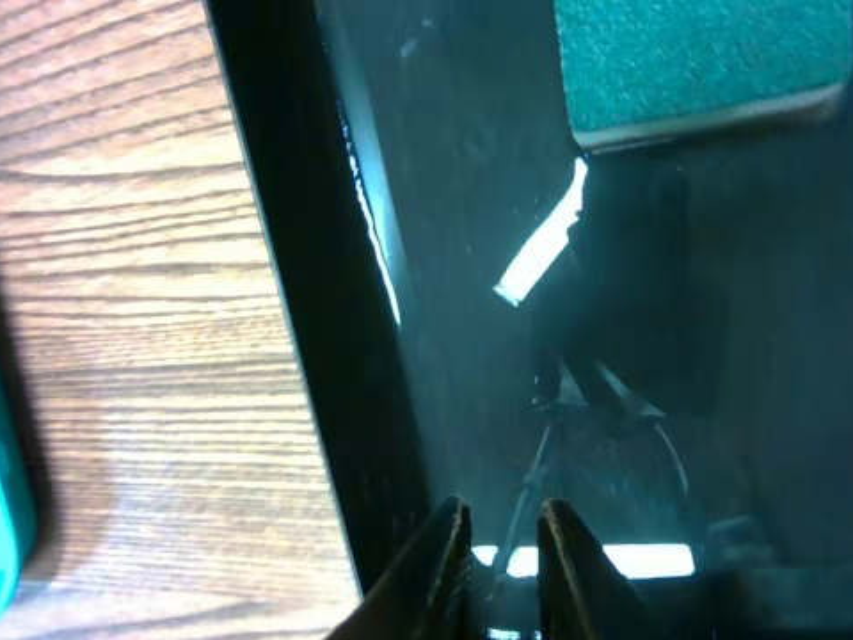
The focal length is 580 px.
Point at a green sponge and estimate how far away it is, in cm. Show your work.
Position in the image: (677, 64)
Opposite edges: (564, 74), (848, 74)
Span in the image = 848 - 564 = 284 px
True span ~ 5.5 cm
Depth = focal length * true span / span in the image = 580 * 5.5 / 284 = 11.2 cm
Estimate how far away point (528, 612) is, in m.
0.183
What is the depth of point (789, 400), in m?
0.154
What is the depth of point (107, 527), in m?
0.218
